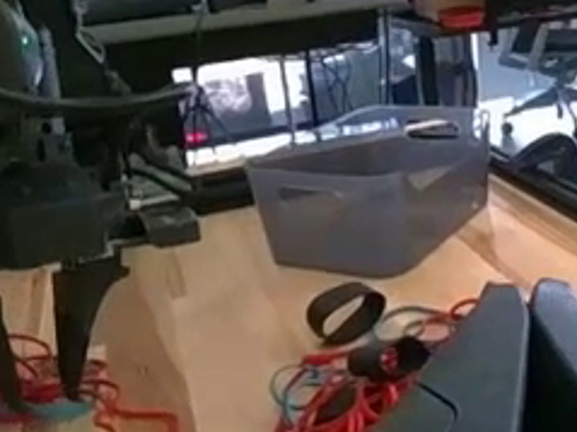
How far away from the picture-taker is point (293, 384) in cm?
45.5

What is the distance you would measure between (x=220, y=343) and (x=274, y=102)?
3090mm

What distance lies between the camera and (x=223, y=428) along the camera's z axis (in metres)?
0.43

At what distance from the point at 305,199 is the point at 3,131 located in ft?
0.76

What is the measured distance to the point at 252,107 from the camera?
3.56m

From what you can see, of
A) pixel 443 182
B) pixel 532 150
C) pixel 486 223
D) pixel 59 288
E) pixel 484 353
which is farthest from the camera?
pixel 532 150

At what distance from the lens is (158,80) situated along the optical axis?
42.17 inches

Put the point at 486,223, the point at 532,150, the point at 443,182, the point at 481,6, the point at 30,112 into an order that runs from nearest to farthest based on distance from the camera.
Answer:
the point at 30,112
the point at 443,182
the point at 486,223
the point at 532,150
the point at 481,6

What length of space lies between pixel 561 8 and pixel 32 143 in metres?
2.29

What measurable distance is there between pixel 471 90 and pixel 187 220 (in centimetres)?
307.0

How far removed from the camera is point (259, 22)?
1.07 metres

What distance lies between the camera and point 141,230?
1.554ft

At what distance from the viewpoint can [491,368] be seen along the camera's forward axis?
75mm

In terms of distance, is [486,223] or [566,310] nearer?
[566,310]

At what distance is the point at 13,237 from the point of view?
392 millimetres

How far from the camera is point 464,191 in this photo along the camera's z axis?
0.63 meters

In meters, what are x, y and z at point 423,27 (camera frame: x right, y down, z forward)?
(0.429, -0.598, 2.439)

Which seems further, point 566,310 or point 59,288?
point 59,288

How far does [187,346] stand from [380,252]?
145 mm

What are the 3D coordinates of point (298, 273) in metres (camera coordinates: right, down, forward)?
(0.010, 0.043, 0.607)

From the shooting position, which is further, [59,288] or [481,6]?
[481,6]

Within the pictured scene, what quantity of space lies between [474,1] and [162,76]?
1.64 m

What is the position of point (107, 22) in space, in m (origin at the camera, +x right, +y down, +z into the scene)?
(-0.248, -0.275, 1.175)
